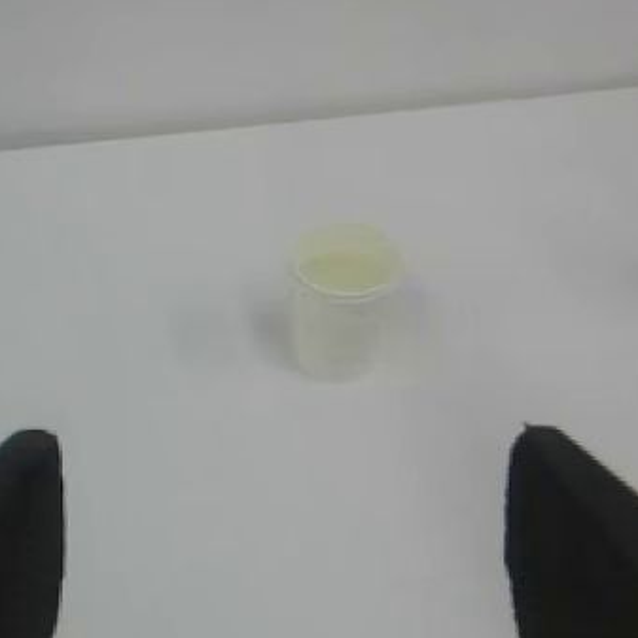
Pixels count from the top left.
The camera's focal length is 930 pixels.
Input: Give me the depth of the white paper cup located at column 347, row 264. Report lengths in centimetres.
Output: 56.4cm.
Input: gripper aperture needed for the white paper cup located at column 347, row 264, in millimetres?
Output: 58mm.
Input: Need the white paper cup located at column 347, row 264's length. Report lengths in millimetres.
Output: 100mm.
